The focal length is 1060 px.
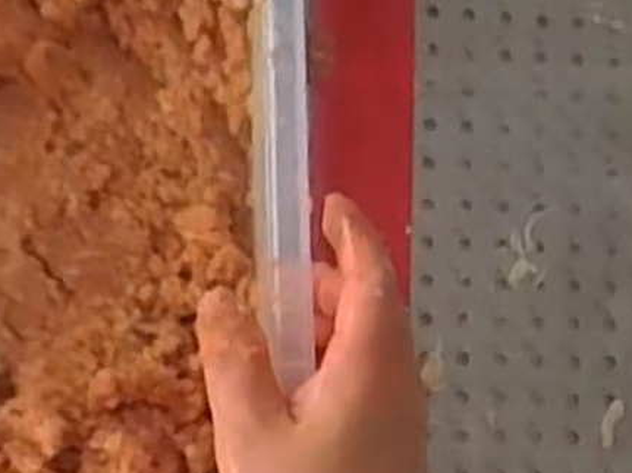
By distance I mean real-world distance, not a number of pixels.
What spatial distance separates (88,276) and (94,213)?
0.028 metres

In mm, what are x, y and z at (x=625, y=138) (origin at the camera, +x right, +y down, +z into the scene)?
(141, -45, 482)

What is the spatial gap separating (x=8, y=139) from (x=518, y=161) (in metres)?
0.214

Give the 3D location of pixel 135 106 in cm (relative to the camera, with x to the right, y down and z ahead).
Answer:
(-7.1, -5.1, 44.1)

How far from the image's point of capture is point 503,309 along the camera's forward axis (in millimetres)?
465

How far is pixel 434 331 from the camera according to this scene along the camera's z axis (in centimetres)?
46.3

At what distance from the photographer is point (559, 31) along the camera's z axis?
49.0cm

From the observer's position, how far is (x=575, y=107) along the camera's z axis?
0.484m

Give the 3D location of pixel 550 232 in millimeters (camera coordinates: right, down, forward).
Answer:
(105, -2, 473)

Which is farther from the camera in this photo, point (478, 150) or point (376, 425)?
point (478, 150)

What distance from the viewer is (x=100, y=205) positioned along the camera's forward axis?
16.95 inches

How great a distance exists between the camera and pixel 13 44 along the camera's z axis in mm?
432

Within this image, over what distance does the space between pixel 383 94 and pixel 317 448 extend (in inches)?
8.23

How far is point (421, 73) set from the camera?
1.590 feet

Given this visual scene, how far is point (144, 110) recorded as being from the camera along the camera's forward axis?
44.1 centimetres

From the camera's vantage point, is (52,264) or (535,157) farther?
(535,157)

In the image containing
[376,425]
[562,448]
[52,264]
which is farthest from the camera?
[562,448]

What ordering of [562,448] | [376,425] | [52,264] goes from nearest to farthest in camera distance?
[376,425] < [52,264] < [562,448]

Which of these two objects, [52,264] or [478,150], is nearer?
[52,264]

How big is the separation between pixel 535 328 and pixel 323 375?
170mm

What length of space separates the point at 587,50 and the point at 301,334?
22.3cm

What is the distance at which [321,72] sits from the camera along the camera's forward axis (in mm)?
465
